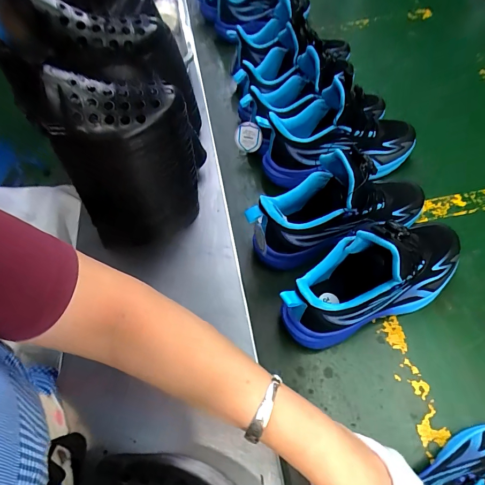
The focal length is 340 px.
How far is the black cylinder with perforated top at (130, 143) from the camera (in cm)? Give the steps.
Opposite edges: (117, 83), (117, 244)
Real size across the view ≈ 20.4 cm
Apparent size = 244 - 83 = 161 px
Depth = focal length * real size / apparent size = 340 * 20.4 / 161 = 43.1 cm
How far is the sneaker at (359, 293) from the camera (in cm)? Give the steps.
Opposite edges: (280, 315), (459, 239)
Real size across the view ≈ 22.3 cm
Apparent size = sqrt((459 - 280)^2 + (315 - 239)^2) = 194 px
Depth = focal length * real size / apparent size = 340 * 22.3 / 194 = 39.1 cm
